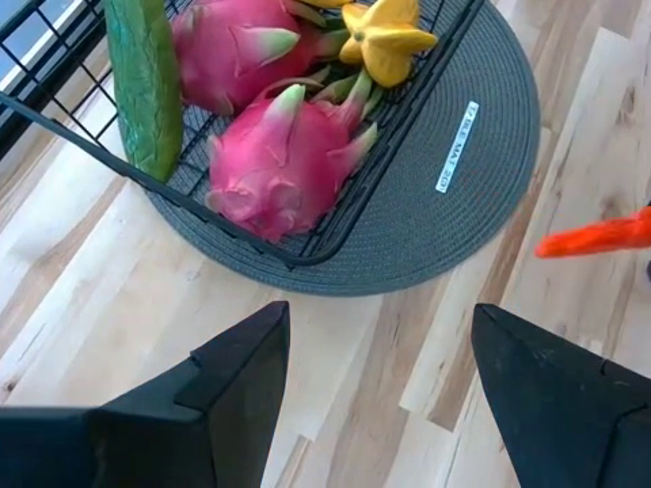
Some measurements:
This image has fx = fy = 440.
Operator: In a left-right mirrored copy of the photo, which side of the yellow fruit @ (384, 42) is the cucumber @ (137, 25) on, right or left?
A) right
B) left
Robot: A)
Operator: Which half of the photo could be discarded by mistake without losing the part of the basket @ (53, 63), right or left?
A) right
B) left
Robot: A)
Operator: If this photo were rotated 90 degrees clockwise, would the cucumber be below or above the yellow fruit @ (384, 42)?
A) above
B) below
Robot: A)
Operator: Suppose the picture is shown in a mirror. Does the basket @ (53, 63) then appear on the left?
A) yes
B) no
Robot: B)
